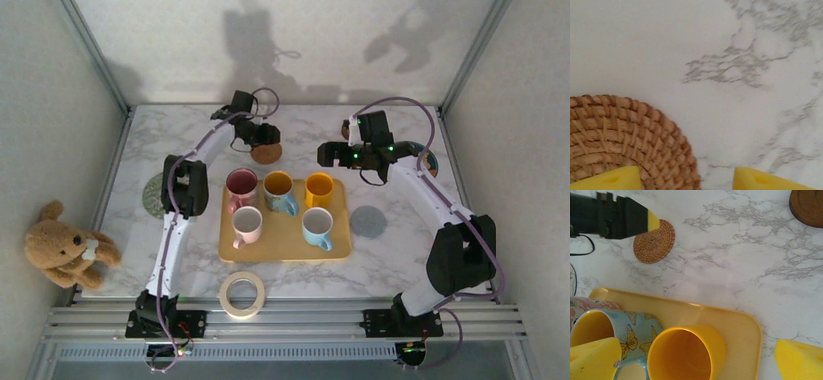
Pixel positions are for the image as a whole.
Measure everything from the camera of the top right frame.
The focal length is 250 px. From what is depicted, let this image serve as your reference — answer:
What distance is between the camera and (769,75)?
0.561 feet

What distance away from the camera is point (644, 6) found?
12.0 centimetres

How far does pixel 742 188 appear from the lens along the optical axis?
0.269ft

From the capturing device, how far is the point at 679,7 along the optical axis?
5.17 inches

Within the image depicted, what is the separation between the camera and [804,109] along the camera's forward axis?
194mm

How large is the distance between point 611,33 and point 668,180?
75 millimetres

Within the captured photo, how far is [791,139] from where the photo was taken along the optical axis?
185 mm

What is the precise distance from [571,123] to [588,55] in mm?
30

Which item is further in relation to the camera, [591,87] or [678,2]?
[678,2]

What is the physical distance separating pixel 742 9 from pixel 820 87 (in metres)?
0.10

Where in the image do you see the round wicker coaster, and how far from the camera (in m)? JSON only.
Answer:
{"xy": [589, 141], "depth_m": 0.102}

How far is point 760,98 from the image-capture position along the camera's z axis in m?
0.17

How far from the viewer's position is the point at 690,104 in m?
0.14

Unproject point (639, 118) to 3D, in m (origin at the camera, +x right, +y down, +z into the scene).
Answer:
(-0.026, 0.011, 0.114)

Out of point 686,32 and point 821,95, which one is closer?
point 686,32

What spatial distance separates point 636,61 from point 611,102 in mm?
24

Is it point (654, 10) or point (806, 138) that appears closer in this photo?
point (654, 10)

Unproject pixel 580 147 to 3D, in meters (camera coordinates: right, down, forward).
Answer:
(-0.048, 0.022, 0.100)
